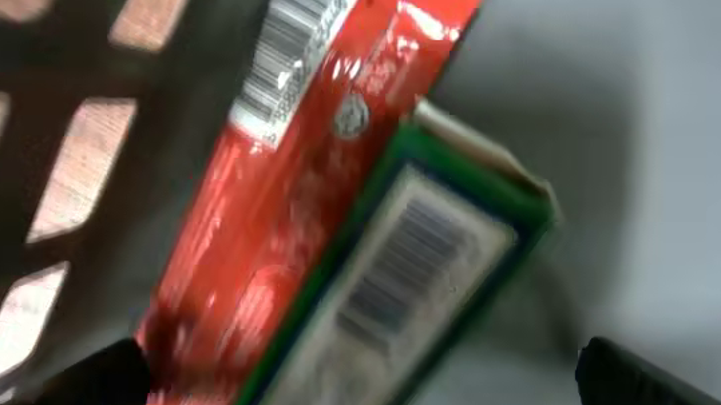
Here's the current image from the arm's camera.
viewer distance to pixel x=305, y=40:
8.6cm
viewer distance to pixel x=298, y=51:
8.7cm
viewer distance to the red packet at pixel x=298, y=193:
9.3cm
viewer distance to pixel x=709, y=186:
8.8cm
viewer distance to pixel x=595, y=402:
8.7cm
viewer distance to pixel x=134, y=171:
8.3cm
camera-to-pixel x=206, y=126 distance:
9.0cm
